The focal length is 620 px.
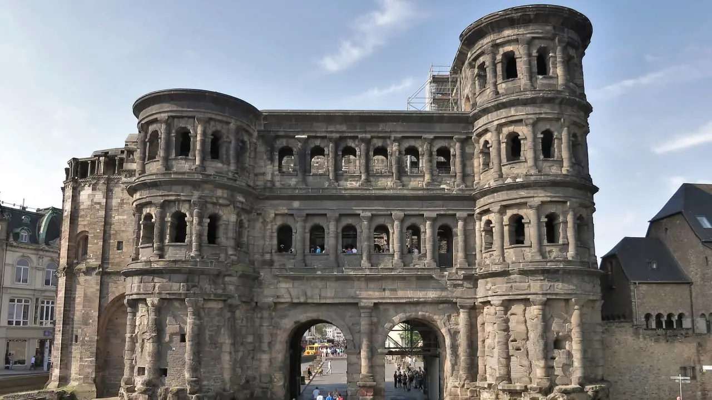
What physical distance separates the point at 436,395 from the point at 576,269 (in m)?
11.4

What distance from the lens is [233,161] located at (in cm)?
3159

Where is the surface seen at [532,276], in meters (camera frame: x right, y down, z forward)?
(8.34, 3.65, 29.14)

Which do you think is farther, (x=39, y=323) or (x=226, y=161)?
(x=39, y=323)

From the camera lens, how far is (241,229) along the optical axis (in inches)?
1264

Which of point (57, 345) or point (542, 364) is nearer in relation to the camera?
point (542, 364)

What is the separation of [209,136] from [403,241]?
1139 centimetres

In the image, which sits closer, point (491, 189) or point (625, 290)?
point (491, 189)

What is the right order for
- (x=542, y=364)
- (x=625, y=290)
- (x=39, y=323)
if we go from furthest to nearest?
(x=39, y=323) > (x=625, y=290) > (x=542, y=364)

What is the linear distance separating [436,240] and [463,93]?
952 centimetres

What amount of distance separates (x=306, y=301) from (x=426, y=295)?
246 inches

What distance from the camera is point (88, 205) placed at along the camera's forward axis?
126 ft

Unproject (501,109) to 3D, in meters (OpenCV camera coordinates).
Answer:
(7.38, -4.61, 31.20)

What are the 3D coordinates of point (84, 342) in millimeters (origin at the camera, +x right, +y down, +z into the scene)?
(-16024, 8414, 36281)

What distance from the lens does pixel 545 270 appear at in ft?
94.6

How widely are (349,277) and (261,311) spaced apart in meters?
4.91

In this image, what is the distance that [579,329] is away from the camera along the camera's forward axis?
2853 cm

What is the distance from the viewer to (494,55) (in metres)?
32.1

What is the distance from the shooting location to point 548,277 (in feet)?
95.1

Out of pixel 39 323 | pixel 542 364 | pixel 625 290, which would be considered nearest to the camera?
pixel 542 364

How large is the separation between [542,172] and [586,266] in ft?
16.4

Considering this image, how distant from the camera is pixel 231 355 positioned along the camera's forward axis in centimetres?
2983

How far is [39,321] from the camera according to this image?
185 ft
